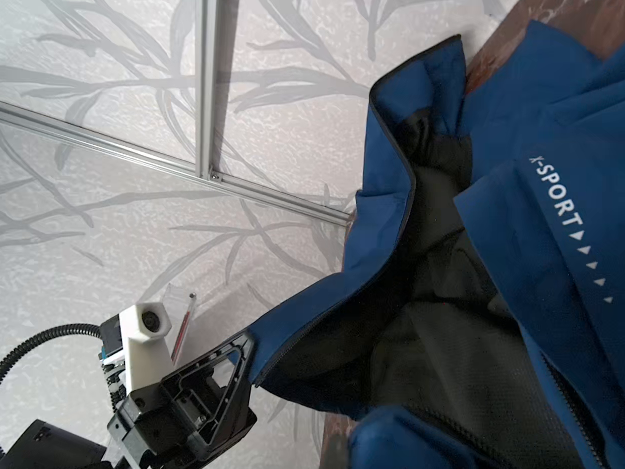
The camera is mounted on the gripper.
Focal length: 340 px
estimated depth of the surface at (592, 83) = 22.7 cm
measured depth of the surface at (289, 42) = 59.0 cm
the surface at (618, 246) camera distance = 13.2 cm
